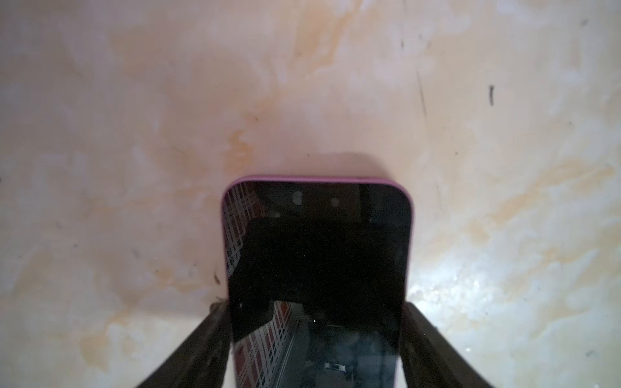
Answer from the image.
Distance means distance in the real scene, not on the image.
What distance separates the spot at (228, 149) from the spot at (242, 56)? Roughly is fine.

3 cm.

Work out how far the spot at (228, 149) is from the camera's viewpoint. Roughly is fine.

8 cm.

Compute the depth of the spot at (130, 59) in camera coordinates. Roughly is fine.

8 cm.

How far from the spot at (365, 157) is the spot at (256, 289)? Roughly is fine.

6 cm.

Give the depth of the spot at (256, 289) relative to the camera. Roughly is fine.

8 cm.

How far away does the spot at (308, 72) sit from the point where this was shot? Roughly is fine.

8 cm.

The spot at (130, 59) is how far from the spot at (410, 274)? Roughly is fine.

13 cm.

